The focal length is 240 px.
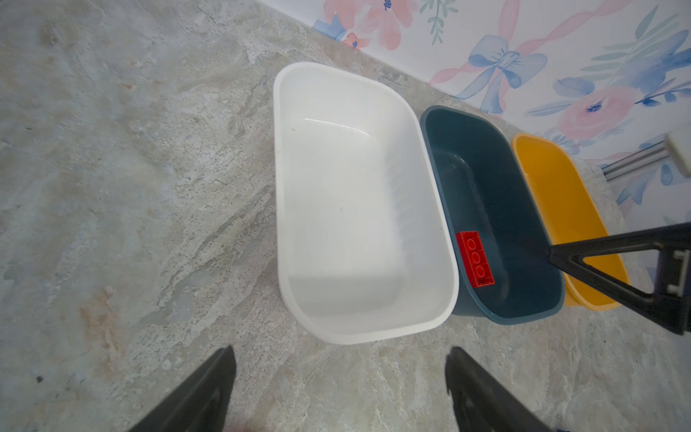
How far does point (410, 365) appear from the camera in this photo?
24.6 centimetres

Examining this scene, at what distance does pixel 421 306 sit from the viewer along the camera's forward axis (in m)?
0.23

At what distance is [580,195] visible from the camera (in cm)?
39.6

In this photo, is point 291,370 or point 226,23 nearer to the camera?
point 291,370

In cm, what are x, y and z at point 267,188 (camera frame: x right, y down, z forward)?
(-7.6, -3.2, 25.1)

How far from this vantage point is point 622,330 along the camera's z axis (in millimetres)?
412

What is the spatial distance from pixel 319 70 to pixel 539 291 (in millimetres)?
345

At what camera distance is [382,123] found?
1.001 feet

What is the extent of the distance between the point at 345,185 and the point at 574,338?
403 millimetres

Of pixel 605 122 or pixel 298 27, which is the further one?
pixel 605 122

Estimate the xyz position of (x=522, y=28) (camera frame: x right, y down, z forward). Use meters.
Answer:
(0.295, -0.291, 0.394)

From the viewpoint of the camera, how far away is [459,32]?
0.40 meters

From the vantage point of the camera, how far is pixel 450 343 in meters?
0.27

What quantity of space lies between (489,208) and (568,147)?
0.46 meters

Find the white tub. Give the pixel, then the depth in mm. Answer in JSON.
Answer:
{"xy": [355, 205], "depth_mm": 282}

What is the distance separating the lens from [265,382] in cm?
19.3

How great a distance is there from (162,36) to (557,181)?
0.61 meters

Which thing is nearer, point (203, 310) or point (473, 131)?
point (203, 310)
